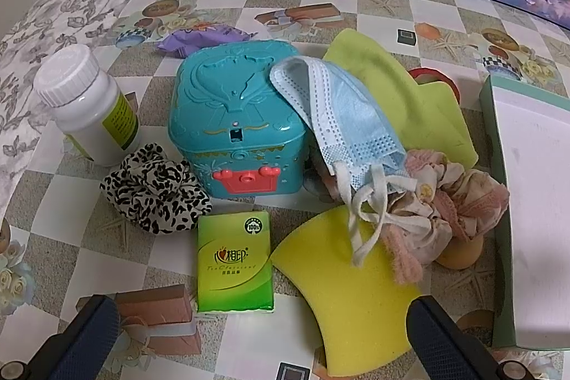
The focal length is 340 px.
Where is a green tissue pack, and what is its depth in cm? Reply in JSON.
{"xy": [236, 241], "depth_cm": 21.3}
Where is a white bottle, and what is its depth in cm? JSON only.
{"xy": [91, 109], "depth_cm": 22.2}
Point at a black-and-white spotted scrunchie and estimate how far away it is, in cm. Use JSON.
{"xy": [159, 193], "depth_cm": 22.6}
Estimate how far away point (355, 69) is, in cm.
23.8
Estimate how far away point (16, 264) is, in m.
0.252
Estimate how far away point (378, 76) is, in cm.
22.5
